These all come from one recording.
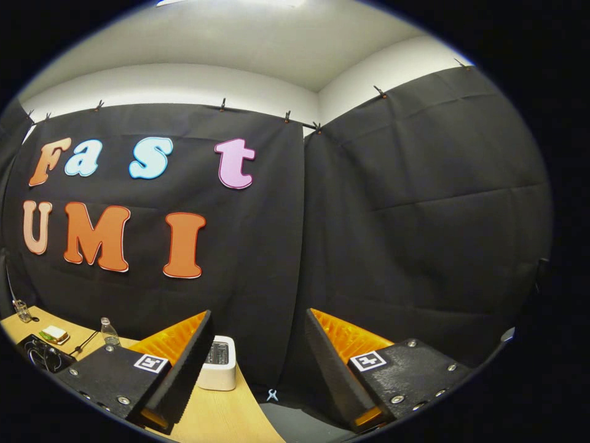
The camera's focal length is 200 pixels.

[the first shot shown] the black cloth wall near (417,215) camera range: 53 cm
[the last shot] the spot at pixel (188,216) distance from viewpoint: 70 cm
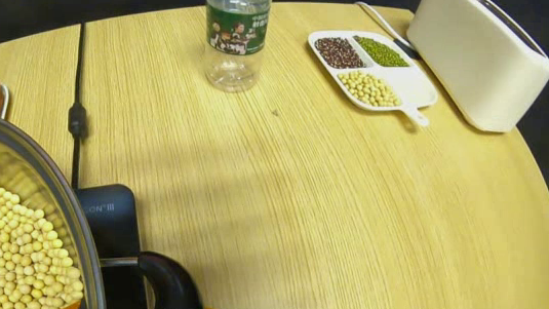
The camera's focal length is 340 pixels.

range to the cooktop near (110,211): 21 cm
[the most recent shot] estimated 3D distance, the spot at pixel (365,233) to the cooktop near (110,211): 22 cm
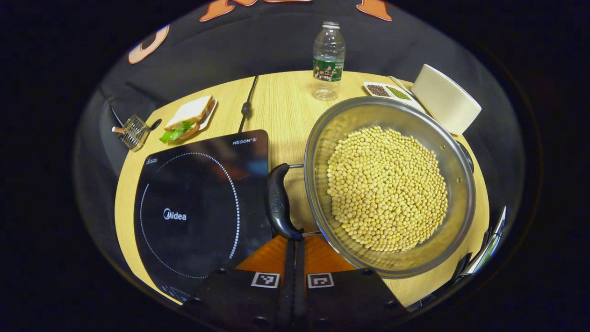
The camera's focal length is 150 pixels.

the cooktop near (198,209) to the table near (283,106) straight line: 25 cm
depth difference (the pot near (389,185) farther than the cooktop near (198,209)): 4 cm
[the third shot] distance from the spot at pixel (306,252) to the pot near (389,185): 14 cm
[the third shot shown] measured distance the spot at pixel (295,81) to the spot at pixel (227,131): 23 cm
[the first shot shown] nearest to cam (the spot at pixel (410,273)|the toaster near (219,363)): the toaster near (219,363)
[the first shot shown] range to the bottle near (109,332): 29 cm
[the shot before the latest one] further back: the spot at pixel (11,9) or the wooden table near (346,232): the spot at pixel (11,9)
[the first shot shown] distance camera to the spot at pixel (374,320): 55 cm
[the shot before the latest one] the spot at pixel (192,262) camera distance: 24 cm
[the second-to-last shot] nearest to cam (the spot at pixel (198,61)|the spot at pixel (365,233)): the spot at pixel (365,233)
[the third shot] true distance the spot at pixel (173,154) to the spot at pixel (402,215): 32 cm
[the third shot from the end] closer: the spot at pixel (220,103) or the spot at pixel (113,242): the spot at pixel (113,242)
